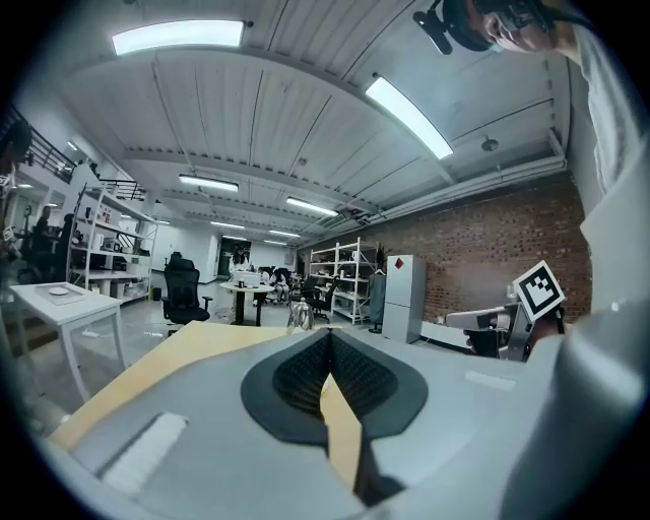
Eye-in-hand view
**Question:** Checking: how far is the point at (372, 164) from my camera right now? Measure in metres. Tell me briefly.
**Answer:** 2.17 m, roughly.

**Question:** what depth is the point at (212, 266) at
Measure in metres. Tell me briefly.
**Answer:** About 4.88 m.

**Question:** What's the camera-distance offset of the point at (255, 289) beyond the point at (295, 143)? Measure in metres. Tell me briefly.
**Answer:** About 0.44 m.

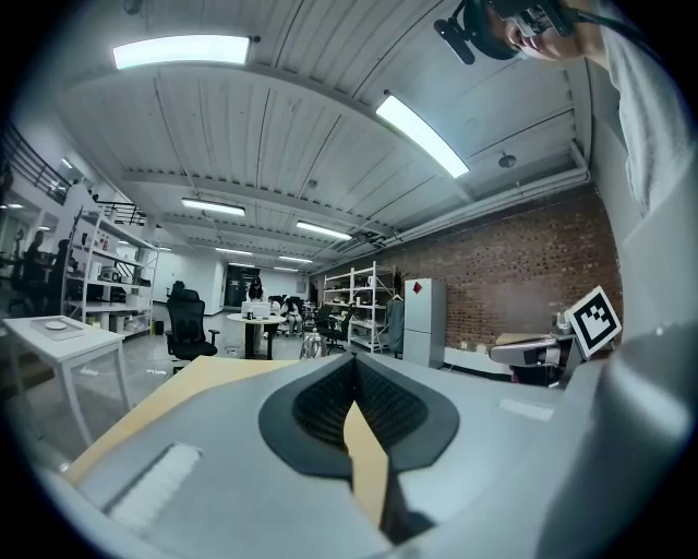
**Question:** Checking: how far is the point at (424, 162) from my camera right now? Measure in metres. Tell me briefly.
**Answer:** 1.58 m, roughly.

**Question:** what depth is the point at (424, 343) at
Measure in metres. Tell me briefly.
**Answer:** About 2.29 m.

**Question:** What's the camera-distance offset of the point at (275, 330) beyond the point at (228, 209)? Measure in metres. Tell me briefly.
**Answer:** About 1.71 m.

